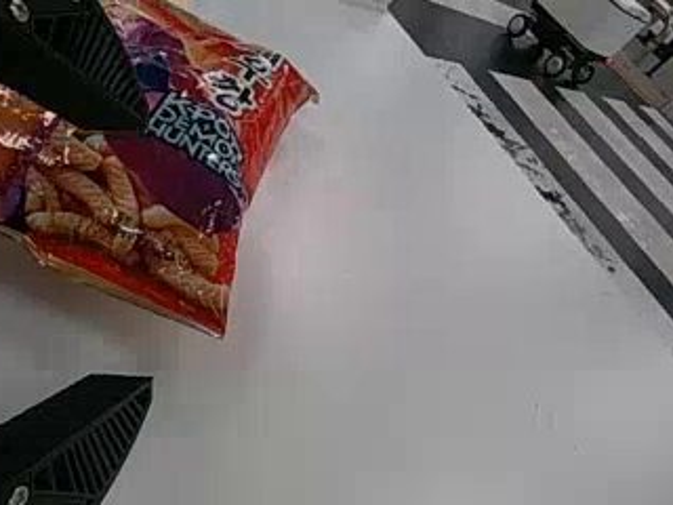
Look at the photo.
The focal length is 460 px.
the surface at (671, 116) camera range ... 211 inches.
estimated depth of the surface at (600, 192) ... 111 inches.
deeper of the surface at (608, 341) and the surface at (24, 339) ... The surface at (608, 341).
the surface at (587, 192) distance to camera ... 107 inches.
viewer distance to the surface at (306, 196) ... 12 inches.
measured depth of the surface at (425, 339) ... 11 inches.
